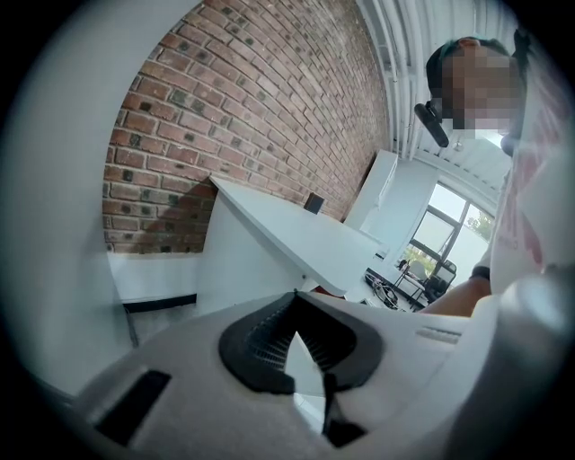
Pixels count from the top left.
Prompt: Depth check: which is nearer the camera, point [329, 245] or point [372, 163]? Reply in plain English.
Response: Should be point [329, 245].

Prompt: Range to point [173, 279]? Report lengths in centimetres. Reply in plain English.
Response: 53.7 cm, roughly.

Prompt: How far is the brick wall @ [225, 109] from me, looking through this camera? Report lengths in centimetres. Reply in plain English.
Response: I'd say 38.8 cm.

Prompt: How far away from the viewer does point [280, 121] sit? Report lengths in centimetres. Reply in plain English.
Response: Somewhere near 57.2 cm.

